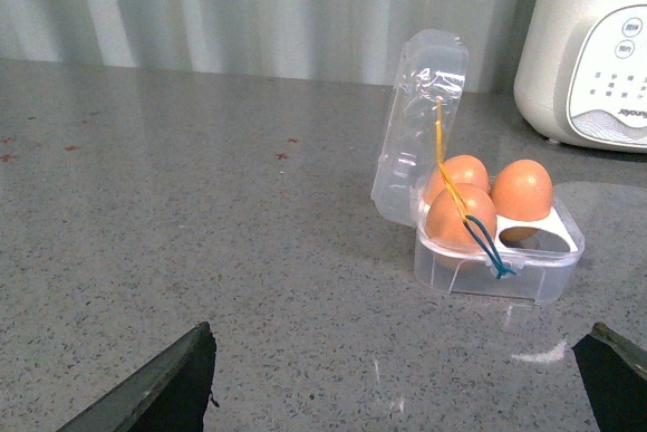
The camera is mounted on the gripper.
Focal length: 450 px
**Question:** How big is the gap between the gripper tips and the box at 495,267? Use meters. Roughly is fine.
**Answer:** 0.15

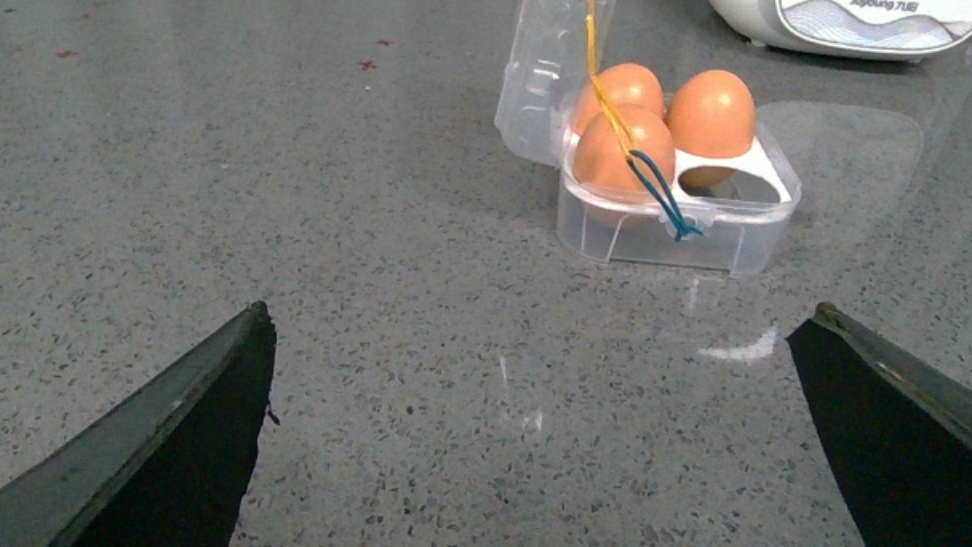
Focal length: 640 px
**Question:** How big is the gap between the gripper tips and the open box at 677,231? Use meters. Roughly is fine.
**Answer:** 0.15

